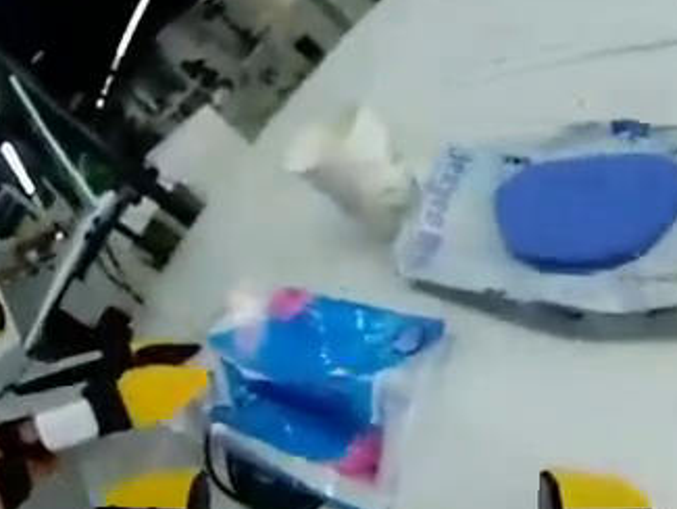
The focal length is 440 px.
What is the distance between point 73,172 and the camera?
0.543 metres

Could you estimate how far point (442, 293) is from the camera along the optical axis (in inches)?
9.53

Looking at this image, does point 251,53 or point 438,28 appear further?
point 251,53

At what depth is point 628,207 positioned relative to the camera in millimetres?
171

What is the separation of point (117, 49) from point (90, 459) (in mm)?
5293

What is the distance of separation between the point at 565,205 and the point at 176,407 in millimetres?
236

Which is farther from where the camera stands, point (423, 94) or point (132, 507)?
point (423, 94)

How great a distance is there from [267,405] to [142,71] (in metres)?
5.487

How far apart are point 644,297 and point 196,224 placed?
669 mm

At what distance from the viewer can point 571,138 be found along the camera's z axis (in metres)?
0.227

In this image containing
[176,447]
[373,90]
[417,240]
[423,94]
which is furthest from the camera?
[373,90]

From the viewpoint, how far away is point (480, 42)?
0.420 m

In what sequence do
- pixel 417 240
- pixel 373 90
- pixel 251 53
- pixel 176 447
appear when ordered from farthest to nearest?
pixel 251 53, pixel 373 90, pixel 176 447, pixel 417 240

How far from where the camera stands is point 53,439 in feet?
0.622

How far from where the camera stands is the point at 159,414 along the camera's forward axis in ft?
0.733

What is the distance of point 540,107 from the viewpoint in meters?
0.282

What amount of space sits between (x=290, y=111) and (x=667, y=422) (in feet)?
2.403

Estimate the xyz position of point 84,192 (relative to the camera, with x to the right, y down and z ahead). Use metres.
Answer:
(-0.368, -0.093, 0.559)

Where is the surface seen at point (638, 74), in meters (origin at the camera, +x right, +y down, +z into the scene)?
(0.201, -0.127, 0.231)

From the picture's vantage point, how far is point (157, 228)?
6.019 feet

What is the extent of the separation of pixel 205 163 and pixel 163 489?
2.100m

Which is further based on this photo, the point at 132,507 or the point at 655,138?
the point at 655,138

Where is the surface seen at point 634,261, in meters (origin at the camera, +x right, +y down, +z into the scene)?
(0.126, 0.002, 0.158)
